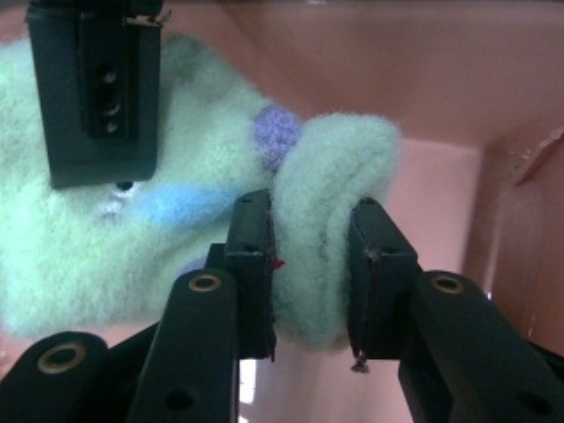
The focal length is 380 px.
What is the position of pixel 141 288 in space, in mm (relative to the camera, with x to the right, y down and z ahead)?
(-37, 20, 99)

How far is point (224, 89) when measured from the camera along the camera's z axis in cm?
10.1

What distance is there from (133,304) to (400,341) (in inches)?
2.63

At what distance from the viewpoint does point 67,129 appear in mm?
88

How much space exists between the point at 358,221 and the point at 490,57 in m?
0.071

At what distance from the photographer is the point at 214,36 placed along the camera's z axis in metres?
0.146

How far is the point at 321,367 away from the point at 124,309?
90 mm

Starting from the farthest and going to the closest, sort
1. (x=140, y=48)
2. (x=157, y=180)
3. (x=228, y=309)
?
(x=157, y=180)
(x=140, y=48)
(x=228, y=309)

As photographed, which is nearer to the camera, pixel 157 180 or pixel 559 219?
pixel 157 180

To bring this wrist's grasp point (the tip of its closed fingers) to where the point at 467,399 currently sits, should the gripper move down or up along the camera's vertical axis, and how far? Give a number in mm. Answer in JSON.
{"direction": "down", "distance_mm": 17}

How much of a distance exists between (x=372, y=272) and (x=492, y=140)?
0.360ft

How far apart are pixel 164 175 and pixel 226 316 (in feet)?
0.181

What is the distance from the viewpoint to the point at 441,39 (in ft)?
0.372

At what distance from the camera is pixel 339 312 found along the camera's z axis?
90mm

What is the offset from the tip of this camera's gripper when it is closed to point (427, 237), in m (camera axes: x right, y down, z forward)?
(0.054, 0.003, 0.044)

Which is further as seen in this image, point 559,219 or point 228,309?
point 559,219

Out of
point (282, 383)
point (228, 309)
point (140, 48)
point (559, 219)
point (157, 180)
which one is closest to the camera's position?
point (228, 309)

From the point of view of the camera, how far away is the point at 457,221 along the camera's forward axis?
6.18 inches

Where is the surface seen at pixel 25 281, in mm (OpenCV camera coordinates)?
(-73, 20, 105)

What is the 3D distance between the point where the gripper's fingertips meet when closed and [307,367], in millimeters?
72

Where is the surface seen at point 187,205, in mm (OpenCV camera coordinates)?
(-24, -2, 96)

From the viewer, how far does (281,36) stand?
0.134 metres

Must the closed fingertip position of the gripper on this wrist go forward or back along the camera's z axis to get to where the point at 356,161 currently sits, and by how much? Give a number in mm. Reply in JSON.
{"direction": "back", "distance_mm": 25}

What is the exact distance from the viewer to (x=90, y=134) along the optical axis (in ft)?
0.293

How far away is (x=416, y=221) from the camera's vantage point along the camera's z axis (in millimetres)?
161

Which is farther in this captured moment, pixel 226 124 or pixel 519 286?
pixel 519 286

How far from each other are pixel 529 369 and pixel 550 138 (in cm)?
10.2
